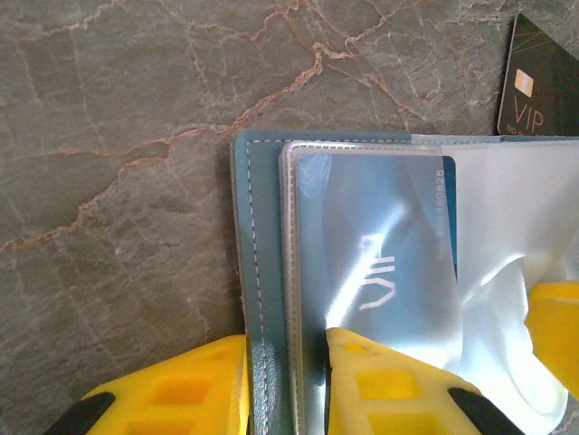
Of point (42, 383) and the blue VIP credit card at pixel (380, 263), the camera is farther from the blue VIP credit card at pixel (380, 263).
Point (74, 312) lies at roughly 8 cm from the camera.
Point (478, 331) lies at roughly 12 cm from the camera.
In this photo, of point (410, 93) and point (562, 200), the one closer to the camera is point (410, 93).
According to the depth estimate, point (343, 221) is 9 cm from the camera.
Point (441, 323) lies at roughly 11 cm from the camera.
